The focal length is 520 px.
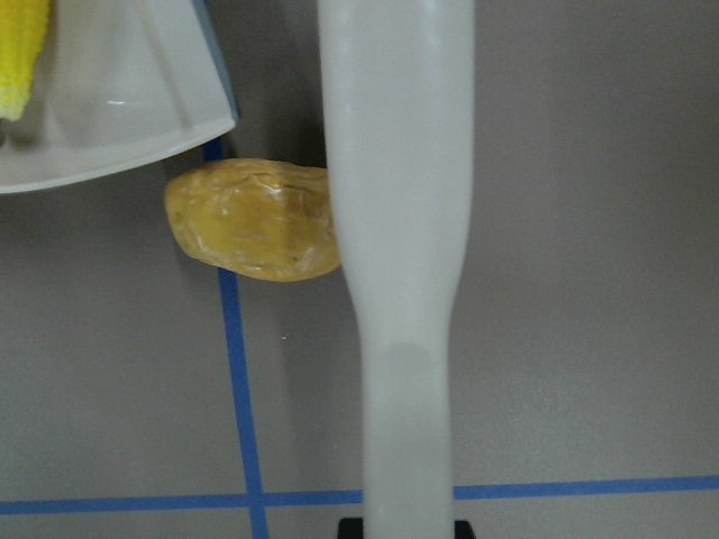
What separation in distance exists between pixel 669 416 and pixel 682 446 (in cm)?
2.4

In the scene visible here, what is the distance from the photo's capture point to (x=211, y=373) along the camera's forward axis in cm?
30.9

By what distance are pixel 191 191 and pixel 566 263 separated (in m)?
0.199

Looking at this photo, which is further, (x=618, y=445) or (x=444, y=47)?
(x=618, y=445)

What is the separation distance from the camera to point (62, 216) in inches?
11.24

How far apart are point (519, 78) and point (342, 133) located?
17.0cm

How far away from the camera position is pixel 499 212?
0.915 feet

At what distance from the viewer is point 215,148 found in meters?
0.272

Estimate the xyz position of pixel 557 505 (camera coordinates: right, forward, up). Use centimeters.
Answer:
(12.4, 32.8, -15.1)

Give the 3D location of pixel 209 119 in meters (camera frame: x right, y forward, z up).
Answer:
(-0.077, 0.266, 0.076)

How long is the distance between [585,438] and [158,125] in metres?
0.302

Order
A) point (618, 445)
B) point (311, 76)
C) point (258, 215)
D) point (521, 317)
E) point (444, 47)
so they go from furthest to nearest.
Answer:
point (618, 445) > point (521, 317) > point (311, 76) > point (258, 215) > point (444, 47)

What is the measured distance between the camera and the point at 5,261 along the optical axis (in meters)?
0.293

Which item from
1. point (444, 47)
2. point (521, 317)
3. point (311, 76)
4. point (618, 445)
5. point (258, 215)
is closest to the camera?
point (444, 47)

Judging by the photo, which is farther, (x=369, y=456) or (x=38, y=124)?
(x=38, y=124)

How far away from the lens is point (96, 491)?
33.4 cm

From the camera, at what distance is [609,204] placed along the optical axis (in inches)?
10.88

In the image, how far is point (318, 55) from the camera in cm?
25.9

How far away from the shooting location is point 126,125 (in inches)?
10.60

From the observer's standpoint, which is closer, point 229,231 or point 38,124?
point 229,231

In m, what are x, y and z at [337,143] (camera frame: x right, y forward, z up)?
(-0.006, 0.127, 0.030)

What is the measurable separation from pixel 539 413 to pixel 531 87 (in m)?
0.187

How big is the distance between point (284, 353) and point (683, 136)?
0.244 meters
